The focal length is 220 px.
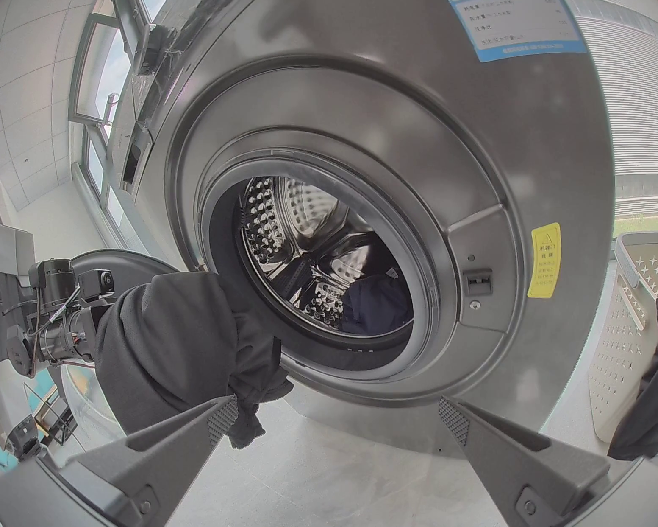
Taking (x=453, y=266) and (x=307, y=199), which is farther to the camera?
(x=307, y=199)

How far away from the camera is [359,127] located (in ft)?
0.432

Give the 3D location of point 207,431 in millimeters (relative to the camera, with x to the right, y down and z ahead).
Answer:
(-49, 65, 65)

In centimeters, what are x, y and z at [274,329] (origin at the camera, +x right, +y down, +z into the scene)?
(-9.8, 11.6, 37.5)

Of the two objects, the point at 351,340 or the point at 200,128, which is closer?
the point at 200,128

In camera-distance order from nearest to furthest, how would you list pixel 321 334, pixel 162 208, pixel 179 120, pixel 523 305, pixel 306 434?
pixel 523 305 < pixel 179 120 < pixel 162 208 < pixel 321 334 < pixel 306 434

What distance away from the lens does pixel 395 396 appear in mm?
283

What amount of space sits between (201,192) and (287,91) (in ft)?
0.547

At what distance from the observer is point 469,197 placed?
120 millimetres

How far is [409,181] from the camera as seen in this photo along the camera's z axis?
0.137m

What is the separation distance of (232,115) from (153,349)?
0.690ft

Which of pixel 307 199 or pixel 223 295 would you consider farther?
pixel 307 199

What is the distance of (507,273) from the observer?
12.7 cm

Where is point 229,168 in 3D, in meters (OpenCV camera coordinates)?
(-0.095, -0.093, 0.195)

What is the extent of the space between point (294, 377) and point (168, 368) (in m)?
0.296

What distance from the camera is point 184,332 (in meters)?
0.167

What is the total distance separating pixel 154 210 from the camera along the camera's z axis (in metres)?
0.309

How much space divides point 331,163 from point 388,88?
63 millimetres

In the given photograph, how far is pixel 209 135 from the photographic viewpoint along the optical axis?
7.45 inches

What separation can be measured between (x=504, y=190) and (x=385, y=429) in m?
0.447

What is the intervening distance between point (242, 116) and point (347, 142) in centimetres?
9.7

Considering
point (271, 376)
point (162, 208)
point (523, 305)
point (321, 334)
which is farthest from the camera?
point (321, 334)

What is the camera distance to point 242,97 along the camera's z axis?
15.0 cm
